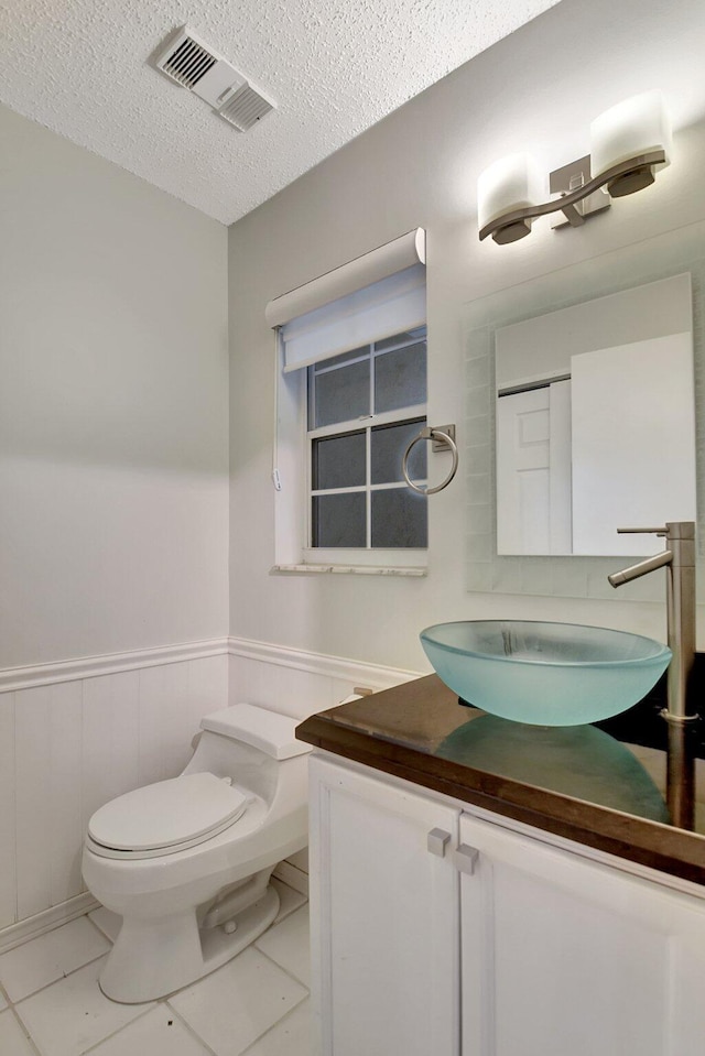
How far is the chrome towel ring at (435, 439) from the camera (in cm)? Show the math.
Opposite edges: (430, 426), (430, 497)
Actual size ≈ 19.2 cm
Size in the image = 497 - 426 = 71 px
Focal length ≈ 530 px
Depth = focal length × actual size / size in the image = 530 × 19.2 / 71 = 143.3 cm
